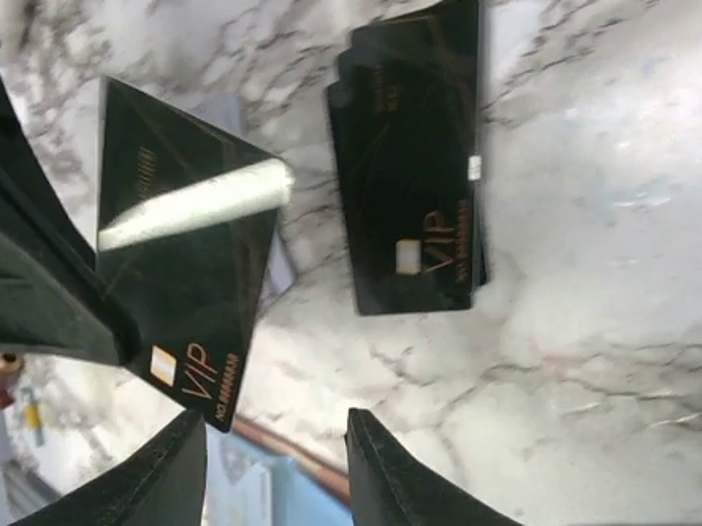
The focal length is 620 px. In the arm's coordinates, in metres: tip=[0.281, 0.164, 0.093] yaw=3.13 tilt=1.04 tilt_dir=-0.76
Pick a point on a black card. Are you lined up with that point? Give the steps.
Black card: at (403, 99)
Where the gripper would land if lowered vertically: (479, 360)
Gap right in the image ≈ -0.030 m
Gap up in the image ≈ 0.081 m
Image right, in the arm's axes = (cos(yaw), sin(yaw)) = (cos(3.13), sin(3.13)) = (-1.000, 0.012)
Image up, in the arm's axes = (-sin(yaw), cos(yaw)) = (-0.012, -1.000)
Move = gap right × image right + gap up × image up = -0.030 × (-1.000, 0.012) + 0.081 × (-0.012, -1.000) = (0.029, -0.081) m
Goal = tip + move = (0.281, 0.164) + (0.029, -0.081) = (0.310, 0.083) m
Length of the move = √(0.029² + (-0.081)²) = 0.086 m
Lined up (within 0.02 m)? 0.086 ≥ 0.02, so no
